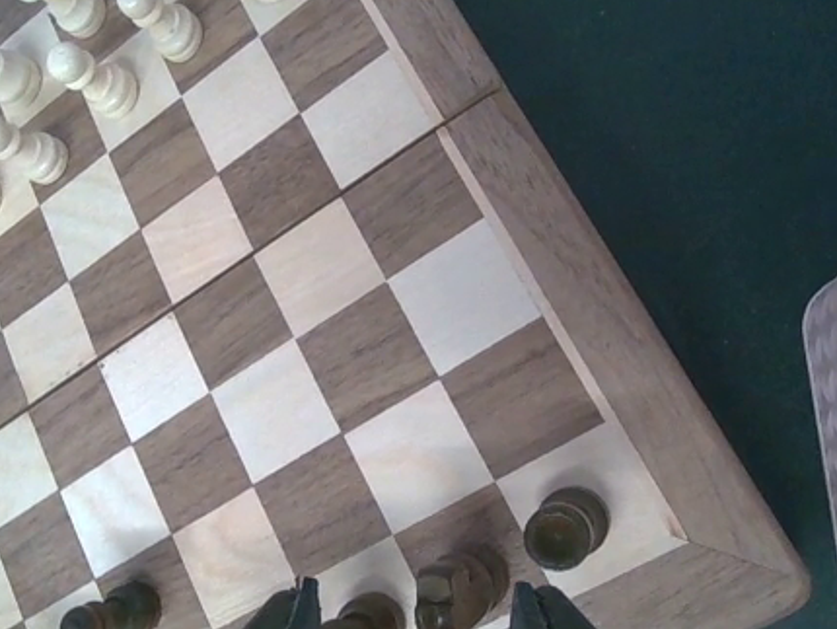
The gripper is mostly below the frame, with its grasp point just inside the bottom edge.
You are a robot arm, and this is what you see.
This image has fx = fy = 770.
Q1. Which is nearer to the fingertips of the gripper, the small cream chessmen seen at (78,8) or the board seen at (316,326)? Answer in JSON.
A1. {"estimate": "board"}

